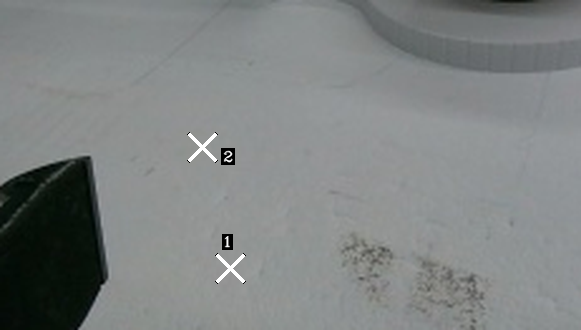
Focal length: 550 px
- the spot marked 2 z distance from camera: 0.250 metres
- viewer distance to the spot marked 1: 0.195 metres
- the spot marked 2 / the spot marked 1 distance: 0.073 metres
